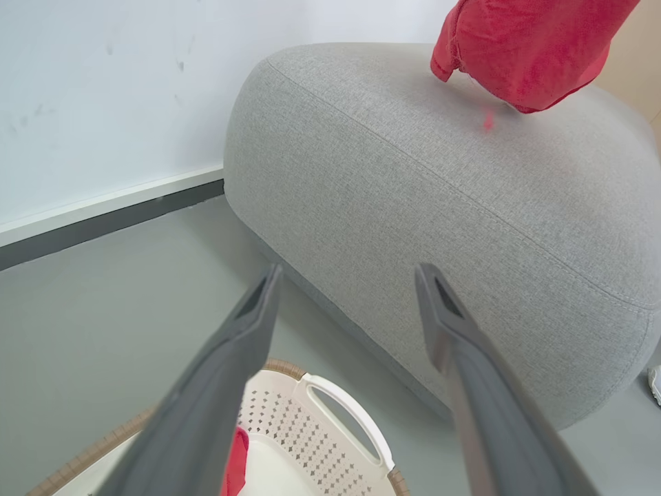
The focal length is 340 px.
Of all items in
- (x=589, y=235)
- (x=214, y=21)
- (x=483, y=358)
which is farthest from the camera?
(x=214, y=21)

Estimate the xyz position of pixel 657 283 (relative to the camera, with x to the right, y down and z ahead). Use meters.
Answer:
(0.301, 0.032, 0.275)

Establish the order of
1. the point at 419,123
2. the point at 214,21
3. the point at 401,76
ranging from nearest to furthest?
1. the point at 419,123
2. the point at 401,76
3. the point at 214,21

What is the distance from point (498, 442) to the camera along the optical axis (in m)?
0.060

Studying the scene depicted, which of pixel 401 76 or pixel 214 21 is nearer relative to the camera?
pixel 401 76

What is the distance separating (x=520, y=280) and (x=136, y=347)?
46.5 cm

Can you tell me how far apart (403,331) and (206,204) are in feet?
1.520

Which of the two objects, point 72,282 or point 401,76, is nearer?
point 401,76

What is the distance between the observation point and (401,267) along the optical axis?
0.343 metres

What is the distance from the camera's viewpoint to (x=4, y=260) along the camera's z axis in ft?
1.477

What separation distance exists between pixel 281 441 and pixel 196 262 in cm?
31.5

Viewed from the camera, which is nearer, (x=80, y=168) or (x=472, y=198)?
(x=472, y=198)

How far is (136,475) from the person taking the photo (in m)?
0.053

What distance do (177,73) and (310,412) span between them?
1.577 ft

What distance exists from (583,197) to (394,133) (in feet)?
0.651

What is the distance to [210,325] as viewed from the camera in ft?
1.603

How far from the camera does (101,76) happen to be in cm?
41.2

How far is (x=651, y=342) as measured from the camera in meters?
0.270

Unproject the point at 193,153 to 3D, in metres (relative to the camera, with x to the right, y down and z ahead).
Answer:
(-0.230, -0.161, 0.581)

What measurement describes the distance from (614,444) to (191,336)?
718 mm

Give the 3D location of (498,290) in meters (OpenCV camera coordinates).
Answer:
(0.156, 0.039, 0.294)

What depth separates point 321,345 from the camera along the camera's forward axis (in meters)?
0.510

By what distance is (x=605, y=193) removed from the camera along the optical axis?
32.7 centimetres
